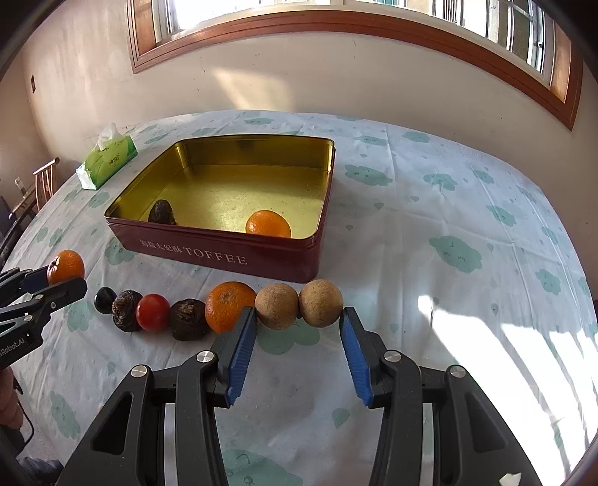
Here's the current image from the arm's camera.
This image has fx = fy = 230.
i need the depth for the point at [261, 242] 0.159 meters
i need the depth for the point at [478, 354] 0.136 meters
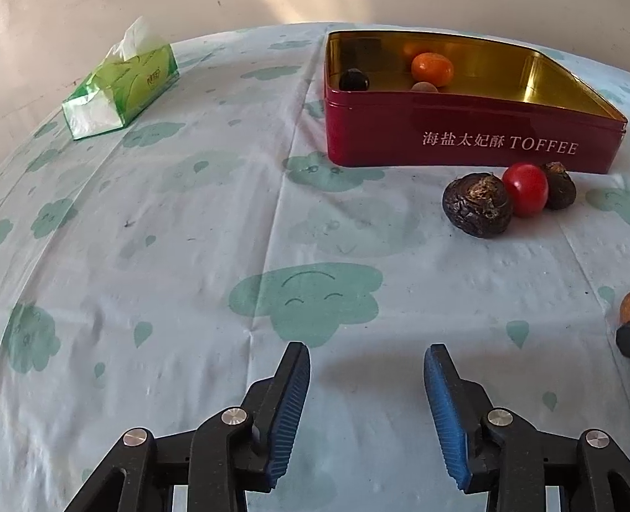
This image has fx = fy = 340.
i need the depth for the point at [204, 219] 0.195 meters
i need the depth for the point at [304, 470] 0.105 meters
